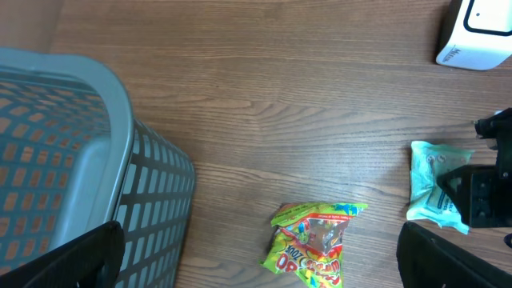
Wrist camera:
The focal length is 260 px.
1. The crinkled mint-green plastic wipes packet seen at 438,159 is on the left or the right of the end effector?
right
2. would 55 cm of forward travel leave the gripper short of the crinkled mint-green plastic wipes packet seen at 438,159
nope
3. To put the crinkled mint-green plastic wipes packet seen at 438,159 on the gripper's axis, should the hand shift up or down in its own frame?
down
